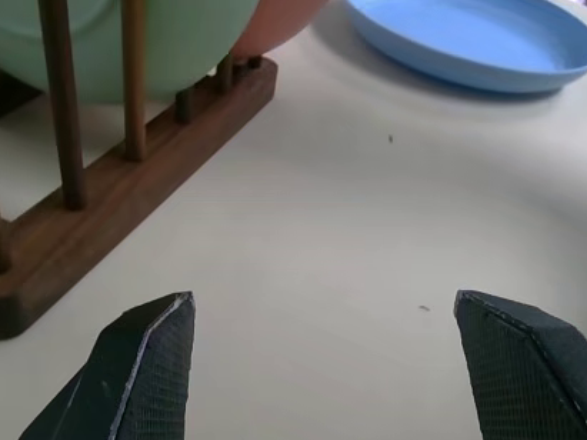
Where in the image can you see the blue plate? (Use "NOT_FOUND" if it's out of view.)
<474, 25>
How far is the point at <46, 212> from where the picture was taken? A rough figure will do.
19 cm
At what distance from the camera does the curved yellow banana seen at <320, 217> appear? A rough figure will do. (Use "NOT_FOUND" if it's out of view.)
NOT_FOUND
What's the range from the camera to the point at <130, 83>? A rough figure will do.
21 cm
